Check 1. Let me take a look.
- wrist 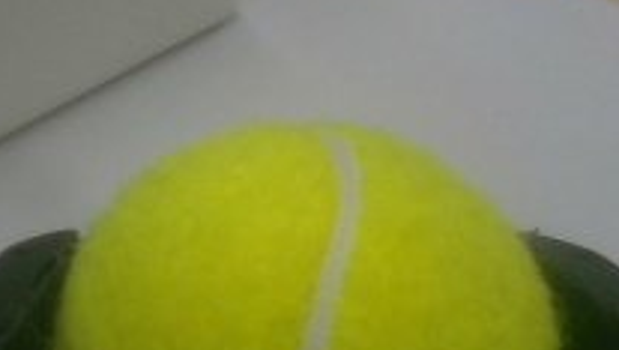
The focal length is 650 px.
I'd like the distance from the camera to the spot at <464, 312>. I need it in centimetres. Around 7.2 centimetres
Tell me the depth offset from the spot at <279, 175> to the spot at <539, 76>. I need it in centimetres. Around 23.2 centimetres
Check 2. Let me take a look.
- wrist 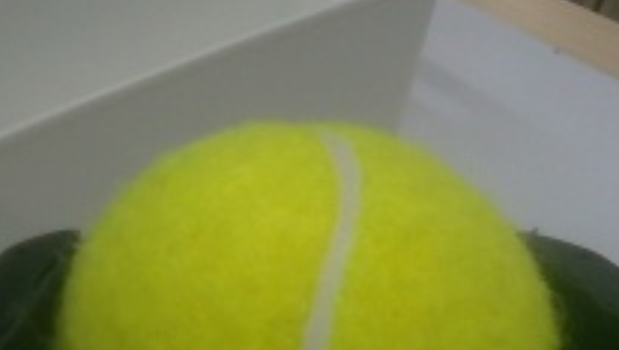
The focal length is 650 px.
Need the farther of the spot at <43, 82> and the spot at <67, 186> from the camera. The spot at <43, 82>
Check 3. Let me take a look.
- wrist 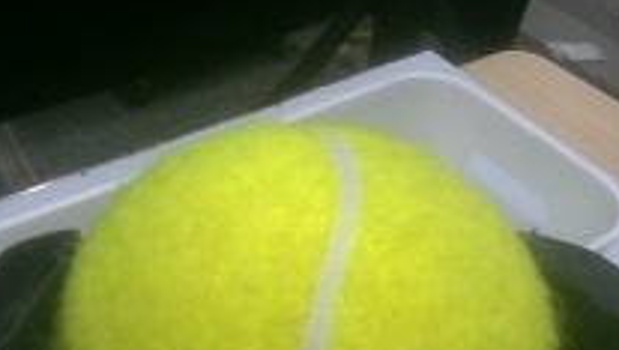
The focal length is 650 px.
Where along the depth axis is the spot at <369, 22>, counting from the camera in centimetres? Around 173.1 centimetres
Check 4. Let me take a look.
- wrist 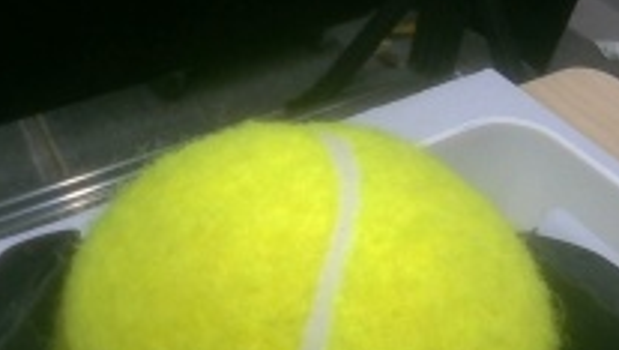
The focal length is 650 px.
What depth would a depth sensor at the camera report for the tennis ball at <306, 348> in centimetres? Around 6.3 centimetres
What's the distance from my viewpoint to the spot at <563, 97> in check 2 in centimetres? Around 35.7 centimetres
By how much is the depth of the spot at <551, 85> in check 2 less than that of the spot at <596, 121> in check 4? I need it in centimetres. 7.3 centimetres
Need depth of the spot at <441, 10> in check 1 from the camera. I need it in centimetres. Around 34.4 centimetres
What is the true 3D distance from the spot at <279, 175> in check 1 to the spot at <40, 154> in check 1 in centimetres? Around 20.5 centimetres
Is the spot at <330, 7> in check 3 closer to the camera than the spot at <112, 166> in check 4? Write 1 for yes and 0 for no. 0
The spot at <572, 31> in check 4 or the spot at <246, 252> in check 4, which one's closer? The spot at <246, 252> in check 4
